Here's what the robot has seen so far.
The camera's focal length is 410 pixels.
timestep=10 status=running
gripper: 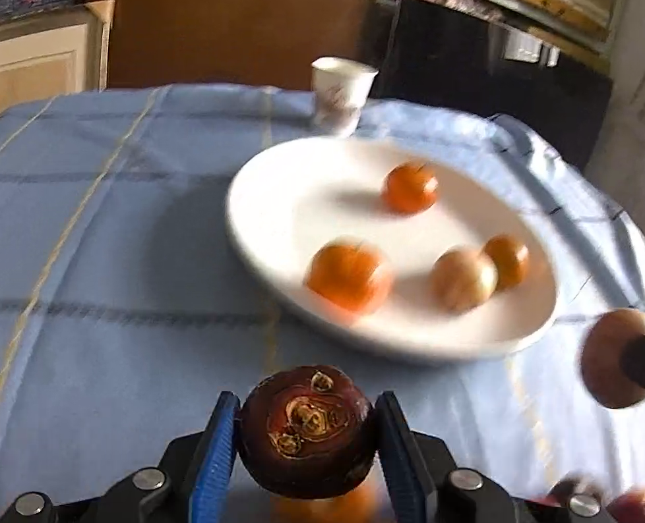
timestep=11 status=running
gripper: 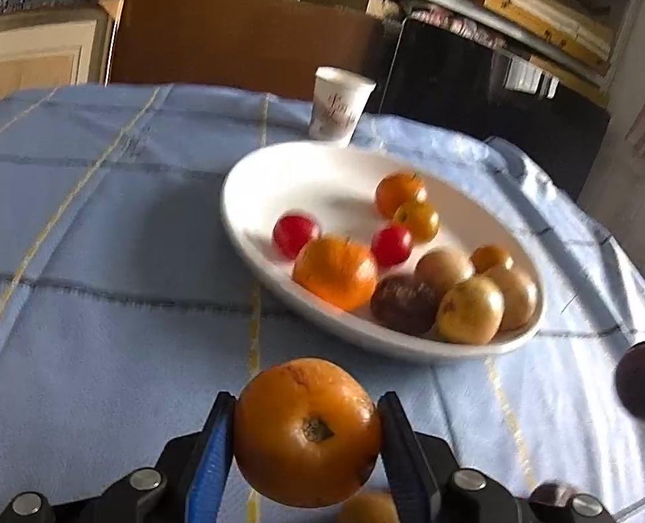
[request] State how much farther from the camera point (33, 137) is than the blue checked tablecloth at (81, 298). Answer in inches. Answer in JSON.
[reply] {"value_in": 5.5}
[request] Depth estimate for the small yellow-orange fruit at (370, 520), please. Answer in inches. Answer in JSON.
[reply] {"value_in": 5.2}
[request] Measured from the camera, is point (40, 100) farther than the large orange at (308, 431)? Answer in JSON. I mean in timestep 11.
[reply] {"value": true}
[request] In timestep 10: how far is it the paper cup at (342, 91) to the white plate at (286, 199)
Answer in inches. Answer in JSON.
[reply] {"value_in": 7.8}
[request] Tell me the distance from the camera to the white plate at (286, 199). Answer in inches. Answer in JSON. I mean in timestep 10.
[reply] {"value_in": 12.6}
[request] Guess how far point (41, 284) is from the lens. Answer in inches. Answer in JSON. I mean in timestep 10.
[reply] {"value_in": 8.7}
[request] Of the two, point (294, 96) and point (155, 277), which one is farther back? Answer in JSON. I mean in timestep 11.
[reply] {"value": "point (294, 96)"}
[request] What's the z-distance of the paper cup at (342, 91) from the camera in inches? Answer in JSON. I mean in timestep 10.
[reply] {"value_in": 17.3}
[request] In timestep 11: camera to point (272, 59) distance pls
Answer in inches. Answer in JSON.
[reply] {"value_in": 45.4}
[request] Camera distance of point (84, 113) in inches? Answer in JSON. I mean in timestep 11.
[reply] {"value_in": 16.4}
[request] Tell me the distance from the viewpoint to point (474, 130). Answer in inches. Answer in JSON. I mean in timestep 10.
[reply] {"value_in": 23.8}
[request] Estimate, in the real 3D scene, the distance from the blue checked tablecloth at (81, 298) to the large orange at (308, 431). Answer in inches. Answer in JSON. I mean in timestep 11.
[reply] {"value_in": 7.0}
